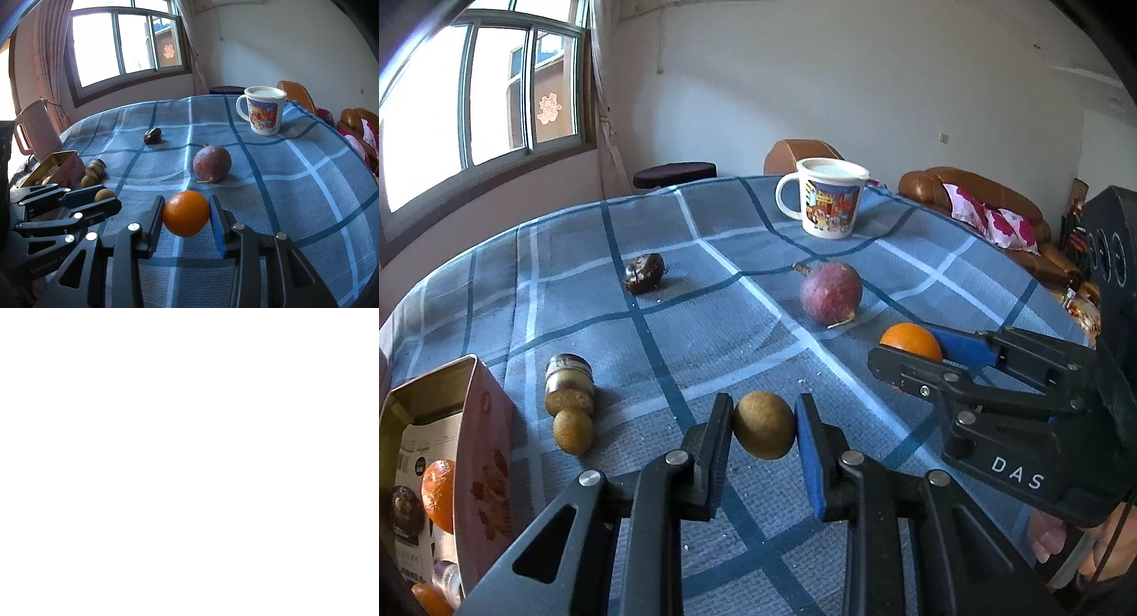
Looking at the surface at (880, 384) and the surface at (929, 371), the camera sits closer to the surface at (929, 371).
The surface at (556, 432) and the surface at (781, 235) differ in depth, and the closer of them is the surface at (556, 432).
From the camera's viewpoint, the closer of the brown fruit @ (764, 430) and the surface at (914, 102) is the brown fruit @ (764, 430).
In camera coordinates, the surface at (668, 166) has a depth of 77 inches.
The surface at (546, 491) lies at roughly 4 inches from the camera.
